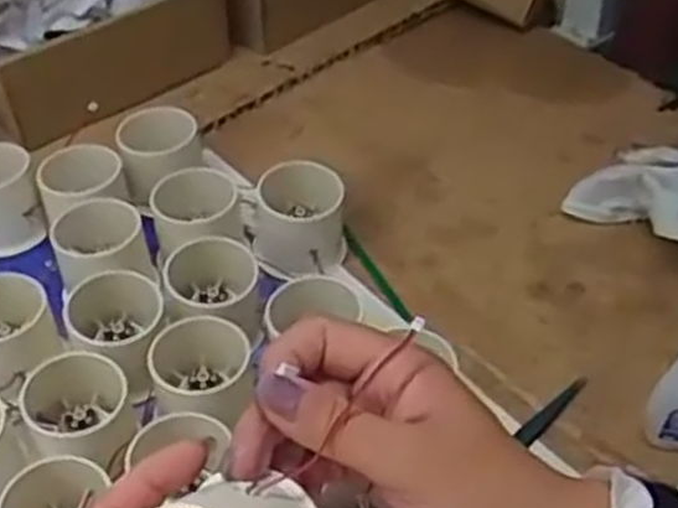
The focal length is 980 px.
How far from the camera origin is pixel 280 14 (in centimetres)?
76.1

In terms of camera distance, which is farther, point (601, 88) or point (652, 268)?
point (601, 88)

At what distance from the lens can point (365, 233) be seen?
61.6 centimetres

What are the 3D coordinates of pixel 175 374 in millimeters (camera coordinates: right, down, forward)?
(-87, 64, 520)

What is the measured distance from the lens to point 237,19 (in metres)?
0.75

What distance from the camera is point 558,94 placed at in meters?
0.73

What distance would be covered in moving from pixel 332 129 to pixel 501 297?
18.8 cm

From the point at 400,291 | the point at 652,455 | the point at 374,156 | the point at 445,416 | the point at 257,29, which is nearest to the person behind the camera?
the point at 445,416

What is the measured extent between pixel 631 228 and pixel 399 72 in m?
0.23

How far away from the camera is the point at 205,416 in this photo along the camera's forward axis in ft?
1.52

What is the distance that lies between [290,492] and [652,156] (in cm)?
39.8

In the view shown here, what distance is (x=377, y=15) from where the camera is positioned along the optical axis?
2.633ft

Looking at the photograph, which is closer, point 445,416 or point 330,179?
point 445,416

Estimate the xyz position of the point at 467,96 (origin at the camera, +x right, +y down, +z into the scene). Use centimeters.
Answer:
(9.7, -11.9, 74.3)

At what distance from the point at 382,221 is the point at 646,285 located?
0.17m

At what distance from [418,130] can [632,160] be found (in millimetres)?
152

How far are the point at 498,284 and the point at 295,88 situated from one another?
245mm

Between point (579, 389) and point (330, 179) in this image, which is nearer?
point (579, 389)

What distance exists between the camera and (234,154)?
27.18 inches

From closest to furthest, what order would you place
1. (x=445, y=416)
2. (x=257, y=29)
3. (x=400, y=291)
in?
(x=445, y=416)
(x=400, y=291)
(x=257, y=29)

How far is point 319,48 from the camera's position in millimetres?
772

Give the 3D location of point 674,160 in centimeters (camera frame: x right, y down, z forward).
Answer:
(21.7, -6.0, 63.9)

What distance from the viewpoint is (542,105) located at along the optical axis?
728 millimetres
